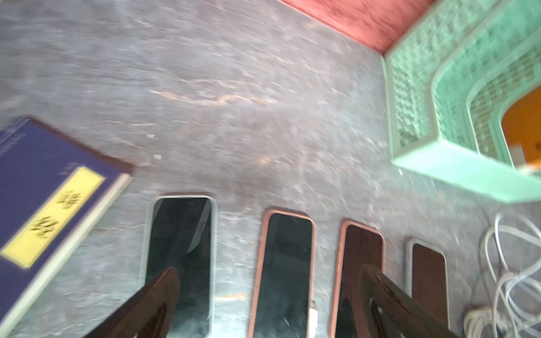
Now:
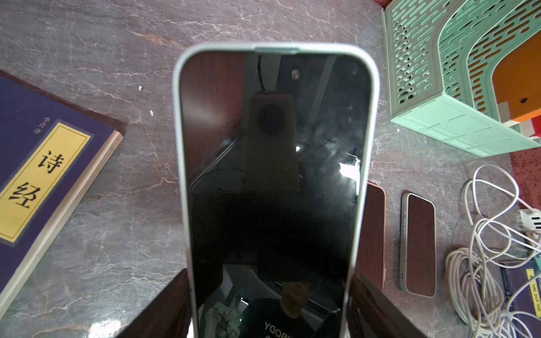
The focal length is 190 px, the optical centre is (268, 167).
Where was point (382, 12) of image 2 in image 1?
[383, 61]
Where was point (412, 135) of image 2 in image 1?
[417, 178]
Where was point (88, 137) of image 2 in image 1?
[103, 178]
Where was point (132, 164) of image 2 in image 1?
[136, 201]
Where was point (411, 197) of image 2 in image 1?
[415, 246]
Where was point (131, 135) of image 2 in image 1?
[138, 176]
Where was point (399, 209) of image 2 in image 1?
[403, 258]
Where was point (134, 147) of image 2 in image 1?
[139, 186]
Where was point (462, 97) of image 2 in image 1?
[466, 141]
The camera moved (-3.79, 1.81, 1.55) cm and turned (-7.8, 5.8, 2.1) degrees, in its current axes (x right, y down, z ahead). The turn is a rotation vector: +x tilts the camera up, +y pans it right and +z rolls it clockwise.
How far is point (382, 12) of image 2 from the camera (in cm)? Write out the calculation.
In image 1: (383, 61)
Lens distortion: small, but non-square pixels can throw off triangulation
Estimated depth ≈ 42.6 cm
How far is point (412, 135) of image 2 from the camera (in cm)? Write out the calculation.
In image 1: (417, 178)
Lens distortion: small
Without the rotation = (417, 178) rotated by (7.8, -5.8, -2.1) degrees = (388, 147)
Parallax in x = 388 − 412 = -24 px
Pixels from centre = 388 − 268 = 120 px
Depth = (focal length × move right − pixels from centre × move ahead) / parallax = (190 × (-3.79) − 120 × 1.55) / (-24) = (-720.1 − 186) / (-24) = -906.1 / (-24) = 37.8 cm
